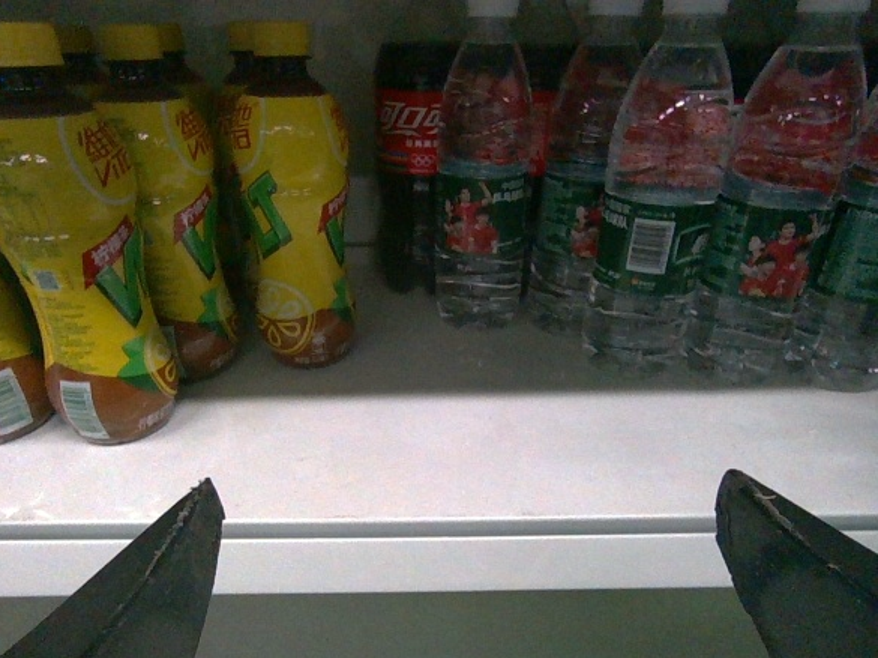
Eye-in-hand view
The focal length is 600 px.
How much does the wrist need to advance for the fingertips to be even with the cola bottle near 405,150 (meters)? Number only.
0.399
Could you work out how far sideways the hand must move to line up with the cola bottle near 405,150 (meters)? Number only. Use signs: + is right.
-0.009
